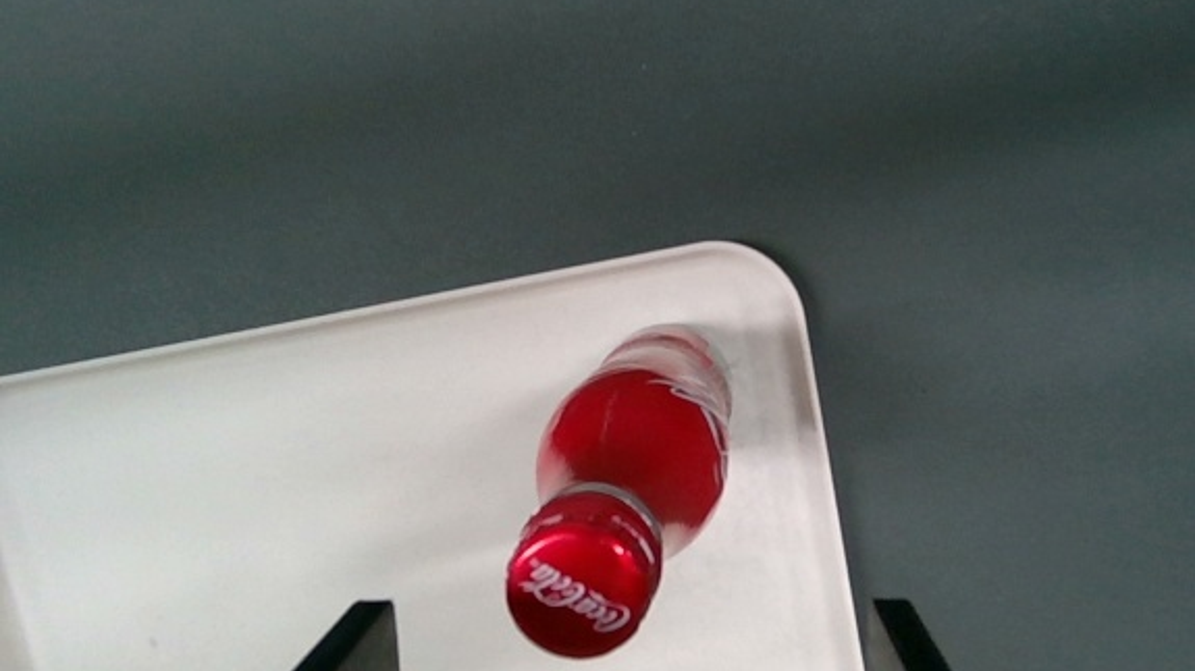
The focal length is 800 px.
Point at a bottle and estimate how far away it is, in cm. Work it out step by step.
Location: (634, 445)
Endpoints: (541, 439), (693, 537)
Size in pixels = √((693 - 541)² + (537 - 439)²) = 181 px
Actual size ≈ 5.0 cm
Distance from the camera = focal length × actual size / size in pixels = 800 × 5.0 / 181 = 22.1 cm
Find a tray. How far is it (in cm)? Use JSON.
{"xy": [204, 495], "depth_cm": 33.5}
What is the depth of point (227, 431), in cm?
33.2
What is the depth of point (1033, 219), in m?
0.307
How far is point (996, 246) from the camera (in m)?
0.309
